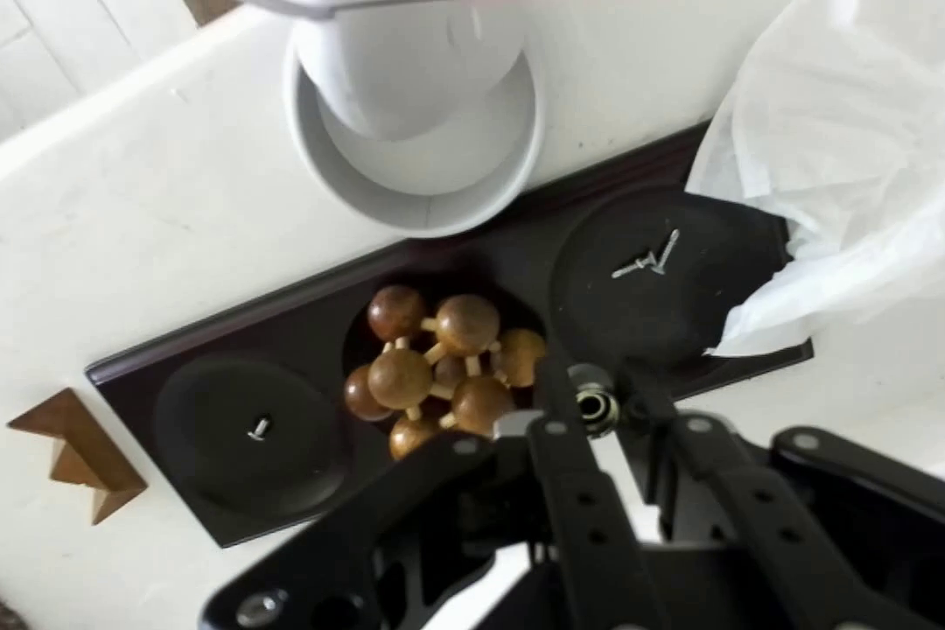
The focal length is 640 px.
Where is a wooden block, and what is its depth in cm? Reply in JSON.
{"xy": [86, 455], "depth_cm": 29.3}
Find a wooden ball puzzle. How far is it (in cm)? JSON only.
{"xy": [400, 379], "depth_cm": 22.9}
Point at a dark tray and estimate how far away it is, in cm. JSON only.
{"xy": [230, 346], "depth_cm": 27.5}
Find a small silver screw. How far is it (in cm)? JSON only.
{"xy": [260, 428], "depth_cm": 29.5}
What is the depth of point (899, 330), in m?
0.283
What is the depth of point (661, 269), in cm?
26.1
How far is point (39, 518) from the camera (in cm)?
33.3
